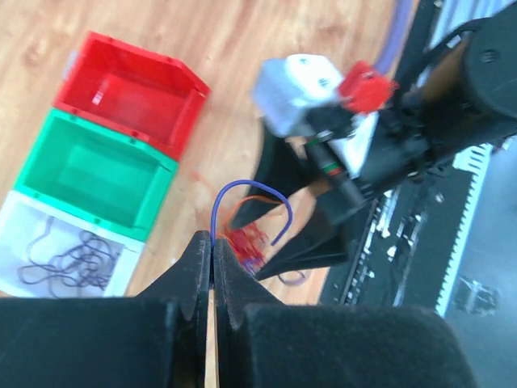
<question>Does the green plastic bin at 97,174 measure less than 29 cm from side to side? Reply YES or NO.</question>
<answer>YES</answer>
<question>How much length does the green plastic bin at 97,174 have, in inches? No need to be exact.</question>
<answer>7 in</answer>
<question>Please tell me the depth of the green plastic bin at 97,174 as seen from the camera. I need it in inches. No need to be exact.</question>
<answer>21 in</answer>
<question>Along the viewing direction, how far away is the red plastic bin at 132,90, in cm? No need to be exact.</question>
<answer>55 cm</answer>
